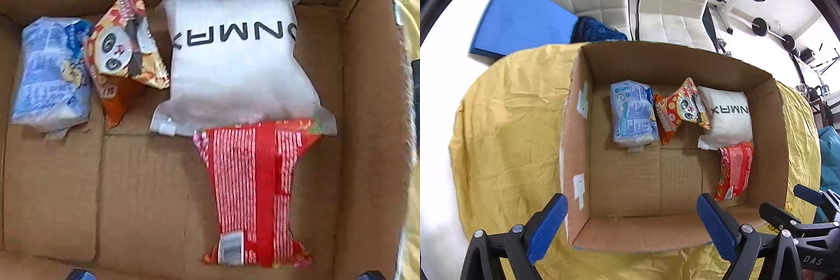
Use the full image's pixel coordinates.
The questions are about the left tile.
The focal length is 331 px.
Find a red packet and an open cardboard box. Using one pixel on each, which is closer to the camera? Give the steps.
Red packet: at (254, 193), depth ≈ 20.6 cm
Open cardboard box: at (367, 118), depth ≈ 18.5 cm
Compare the depths: 18.5 < 20.6
Answer: open cardboard box
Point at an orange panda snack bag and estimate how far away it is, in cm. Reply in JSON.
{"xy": [126, 48], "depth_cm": 20.8}
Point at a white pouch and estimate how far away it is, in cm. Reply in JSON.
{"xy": [238, 59], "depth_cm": 19.3}
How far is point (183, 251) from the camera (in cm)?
25.7
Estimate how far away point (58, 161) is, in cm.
27.2
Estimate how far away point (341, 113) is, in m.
0.24
